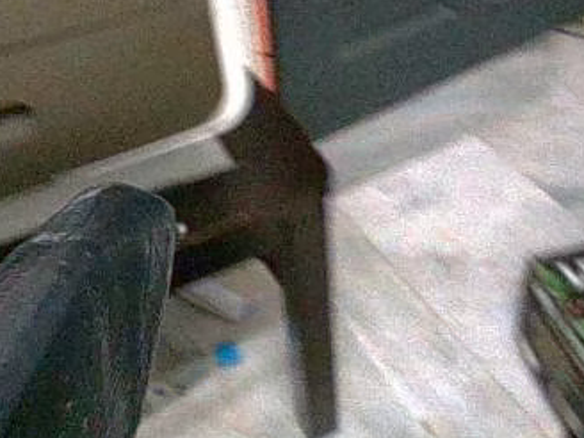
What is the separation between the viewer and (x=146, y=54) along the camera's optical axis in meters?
0.431

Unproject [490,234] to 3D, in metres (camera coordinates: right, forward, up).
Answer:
(0.290, 1.044, -0.022)

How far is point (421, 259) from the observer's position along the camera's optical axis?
1.027m

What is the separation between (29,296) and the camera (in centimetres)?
7.1

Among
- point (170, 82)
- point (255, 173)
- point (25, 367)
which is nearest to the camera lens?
point (25, 367)

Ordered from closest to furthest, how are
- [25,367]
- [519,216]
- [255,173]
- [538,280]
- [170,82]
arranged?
1. [25,367]
2. [170,82]
3. [255,173]
4. [538,280]
5. [519,216]

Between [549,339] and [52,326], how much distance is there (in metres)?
0.828

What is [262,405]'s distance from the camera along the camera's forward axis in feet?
2.966

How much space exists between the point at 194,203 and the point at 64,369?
1.633ft

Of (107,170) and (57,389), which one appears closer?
(57,389)

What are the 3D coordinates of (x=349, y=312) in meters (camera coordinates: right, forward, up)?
(0.078, 0.980, -0.124)

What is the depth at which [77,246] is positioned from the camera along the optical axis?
0.257ft

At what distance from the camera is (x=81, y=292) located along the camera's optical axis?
0.242 feet

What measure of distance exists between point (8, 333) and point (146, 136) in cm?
40.0

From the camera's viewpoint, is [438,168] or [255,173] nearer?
[255,173]

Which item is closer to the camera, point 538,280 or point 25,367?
point 25,367

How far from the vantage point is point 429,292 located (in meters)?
0.989

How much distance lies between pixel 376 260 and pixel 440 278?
9.4 cm

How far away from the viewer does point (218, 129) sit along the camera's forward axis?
47.8cm

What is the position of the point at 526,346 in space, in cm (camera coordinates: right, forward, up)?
(29.1, 89.2, -15.8)

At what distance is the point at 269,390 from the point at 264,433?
0.178ft

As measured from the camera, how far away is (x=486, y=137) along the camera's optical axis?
117.9 centimetres
